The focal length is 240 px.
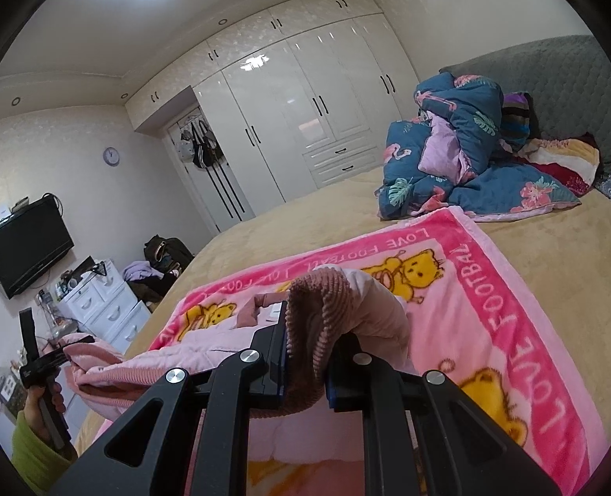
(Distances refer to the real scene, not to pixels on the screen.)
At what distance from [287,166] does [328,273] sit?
2.639 meters

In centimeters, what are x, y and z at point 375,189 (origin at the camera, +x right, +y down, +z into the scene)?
(37.7, -31.4, 123.2)

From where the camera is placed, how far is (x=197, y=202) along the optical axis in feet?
11.074

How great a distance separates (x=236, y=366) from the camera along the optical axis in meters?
0.071

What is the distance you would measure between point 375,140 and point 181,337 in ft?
8.341

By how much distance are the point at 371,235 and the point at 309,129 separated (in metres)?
2.032

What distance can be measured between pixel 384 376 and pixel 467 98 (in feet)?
3.263

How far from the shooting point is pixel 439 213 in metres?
0.657

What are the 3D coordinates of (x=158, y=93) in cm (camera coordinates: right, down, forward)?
(-182.1, -192.3, 211.0)

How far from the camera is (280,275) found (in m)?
0.773

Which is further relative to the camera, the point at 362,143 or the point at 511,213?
the point at 362,143

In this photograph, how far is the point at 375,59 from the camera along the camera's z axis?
1.953 meters

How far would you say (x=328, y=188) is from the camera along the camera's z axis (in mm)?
1640

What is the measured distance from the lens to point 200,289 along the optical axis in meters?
0.928

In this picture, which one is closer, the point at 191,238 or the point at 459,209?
the point at 459,209

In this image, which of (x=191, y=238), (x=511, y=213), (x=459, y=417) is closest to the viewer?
(x=459, y=417)

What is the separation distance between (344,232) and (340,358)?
853 mm

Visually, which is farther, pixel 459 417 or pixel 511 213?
pixel 511 213

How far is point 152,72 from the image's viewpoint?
1942mm

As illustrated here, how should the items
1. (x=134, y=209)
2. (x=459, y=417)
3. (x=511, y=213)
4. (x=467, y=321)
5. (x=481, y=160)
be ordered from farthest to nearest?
1. (x=134, y=209)
2. (x=481, y=160)
3. (x=511, y=213)
4. (x=467, y=321)
5. (x=459, y=417)

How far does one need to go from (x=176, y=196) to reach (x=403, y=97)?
315.9 cm

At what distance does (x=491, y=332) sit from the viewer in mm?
290

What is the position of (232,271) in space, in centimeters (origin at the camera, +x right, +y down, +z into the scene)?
(-32.1, 10.5, 103.0)
